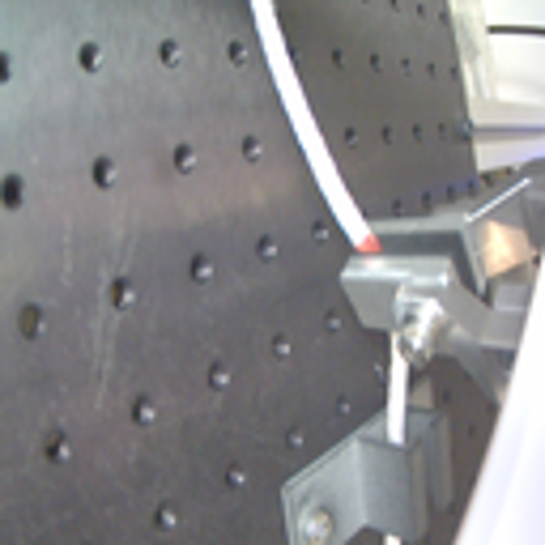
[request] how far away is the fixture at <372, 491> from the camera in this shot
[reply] 0.164 m
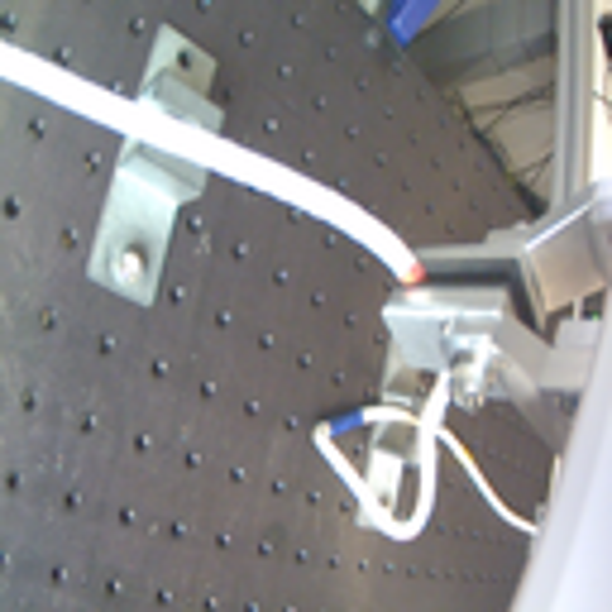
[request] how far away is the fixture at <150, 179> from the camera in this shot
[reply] 0.202 m
